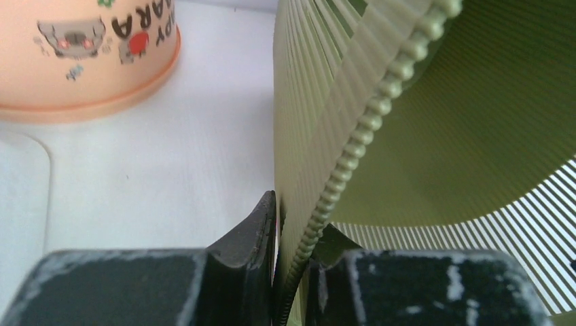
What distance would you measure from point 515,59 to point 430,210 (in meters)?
0.126

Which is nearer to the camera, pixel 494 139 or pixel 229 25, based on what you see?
pixel 494 139

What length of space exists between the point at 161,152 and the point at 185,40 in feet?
0.570

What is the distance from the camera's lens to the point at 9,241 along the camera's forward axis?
0.196 metres

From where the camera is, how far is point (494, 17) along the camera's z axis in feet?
0.672

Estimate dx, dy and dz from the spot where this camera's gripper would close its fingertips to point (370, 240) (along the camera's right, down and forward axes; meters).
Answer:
(0.066, 0.043, 0.080)

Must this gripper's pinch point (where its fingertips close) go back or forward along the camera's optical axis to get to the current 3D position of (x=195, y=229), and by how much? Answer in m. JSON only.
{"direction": "forward", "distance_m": 0.089}

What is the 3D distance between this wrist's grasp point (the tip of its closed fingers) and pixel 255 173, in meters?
0.140

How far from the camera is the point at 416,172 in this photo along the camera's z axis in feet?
0.827

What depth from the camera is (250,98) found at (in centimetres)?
34.1

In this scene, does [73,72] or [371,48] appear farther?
[73,72]

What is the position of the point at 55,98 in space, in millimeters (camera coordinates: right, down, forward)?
(-191, -54, 235)

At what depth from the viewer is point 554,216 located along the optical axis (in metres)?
0.208

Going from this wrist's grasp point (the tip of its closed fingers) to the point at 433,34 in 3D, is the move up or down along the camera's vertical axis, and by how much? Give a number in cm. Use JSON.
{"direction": "up", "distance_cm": 3.9}

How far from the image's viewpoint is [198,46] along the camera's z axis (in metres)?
0.365

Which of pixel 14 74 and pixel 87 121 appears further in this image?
pixel 87 121

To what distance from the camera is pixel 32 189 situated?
218 millimetres

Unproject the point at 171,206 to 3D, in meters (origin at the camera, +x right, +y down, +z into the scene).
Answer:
(-0.099, 0.036, 0.243)

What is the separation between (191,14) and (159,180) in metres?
0.264

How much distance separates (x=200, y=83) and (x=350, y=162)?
304 millimetres

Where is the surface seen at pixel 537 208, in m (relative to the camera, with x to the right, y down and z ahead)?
(0.186, 0.034, 0.217)

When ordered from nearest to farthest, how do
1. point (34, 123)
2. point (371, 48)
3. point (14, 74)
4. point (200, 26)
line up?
1. point (371, 48)
2. point (14, 74)
3. point (34, 123)
4. point (200, 26)

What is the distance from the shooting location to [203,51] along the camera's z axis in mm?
362

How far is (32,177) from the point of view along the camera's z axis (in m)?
0.222

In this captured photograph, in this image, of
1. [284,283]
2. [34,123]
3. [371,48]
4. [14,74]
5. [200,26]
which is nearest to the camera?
[371,48]

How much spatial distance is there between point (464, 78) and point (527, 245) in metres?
0.136

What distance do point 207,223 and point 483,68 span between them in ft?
0.824
